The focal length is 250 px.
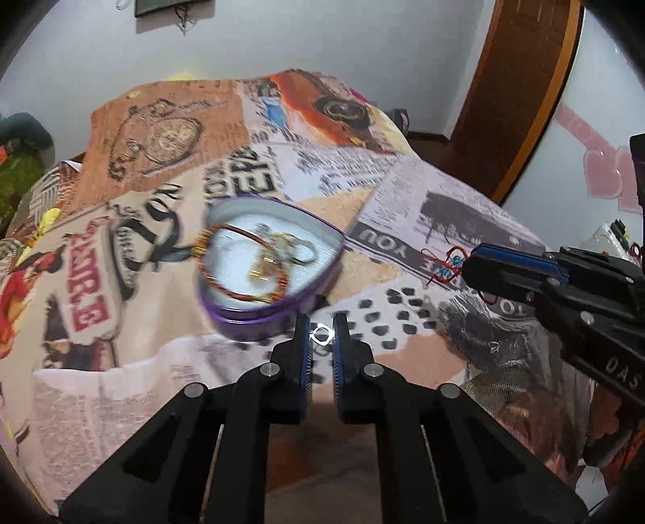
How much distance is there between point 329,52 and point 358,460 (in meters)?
1.615

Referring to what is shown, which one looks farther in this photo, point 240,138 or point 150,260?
point 240,138

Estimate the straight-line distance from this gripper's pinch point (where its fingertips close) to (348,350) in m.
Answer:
0.039

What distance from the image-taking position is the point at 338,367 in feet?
0.283

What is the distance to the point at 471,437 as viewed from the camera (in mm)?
45

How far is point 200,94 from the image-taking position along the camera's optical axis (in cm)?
45.5

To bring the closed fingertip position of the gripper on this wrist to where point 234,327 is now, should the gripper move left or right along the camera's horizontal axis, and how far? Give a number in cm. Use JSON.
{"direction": "left", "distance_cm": 4.8}

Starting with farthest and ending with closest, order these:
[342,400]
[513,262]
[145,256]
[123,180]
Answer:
[123,180] > [145,256] > [513,262] > [342,400]

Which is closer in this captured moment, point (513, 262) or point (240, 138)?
point (513, 262)

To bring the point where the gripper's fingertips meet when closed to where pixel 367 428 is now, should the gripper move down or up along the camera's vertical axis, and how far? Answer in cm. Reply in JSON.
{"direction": "down", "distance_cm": 5.3}

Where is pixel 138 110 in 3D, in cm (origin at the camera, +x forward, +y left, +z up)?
(35.6, 40.9, 33.2)

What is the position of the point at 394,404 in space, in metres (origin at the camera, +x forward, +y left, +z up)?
(0.063, -0.021, -0.043)

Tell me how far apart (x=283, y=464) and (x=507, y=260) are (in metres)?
0.152

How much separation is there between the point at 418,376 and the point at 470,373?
0.129 ft

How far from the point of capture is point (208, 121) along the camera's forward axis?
410 millimetres

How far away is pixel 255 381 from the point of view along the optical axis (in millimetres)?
70

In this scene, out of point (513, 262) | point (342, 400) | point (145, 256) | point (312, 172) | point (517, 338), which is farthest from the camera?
point (312, 172)

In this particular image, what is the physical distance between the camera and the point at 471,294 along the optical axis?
0.580ft

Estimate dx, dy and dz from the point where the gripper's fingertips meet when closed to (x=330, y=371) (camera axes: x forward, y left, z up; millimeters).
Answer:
(0, -4, -28)

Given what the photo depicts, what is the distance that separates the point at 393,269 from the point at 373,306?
3.8 centimetres

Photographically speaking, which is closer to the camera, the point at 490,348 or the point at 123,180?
the point at 490,348

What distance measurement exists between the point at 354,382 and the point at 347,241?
14.1cm

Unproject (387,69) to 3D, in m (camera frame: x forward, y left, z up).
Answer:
(1.240, -0.423, 1.259)

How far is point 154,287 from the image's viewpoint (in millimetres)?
149

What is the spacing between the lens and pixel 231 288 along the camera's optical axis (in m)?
0.133

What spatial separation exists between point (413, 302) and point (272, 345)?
4.00 inches

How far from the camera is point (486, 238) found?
222mm
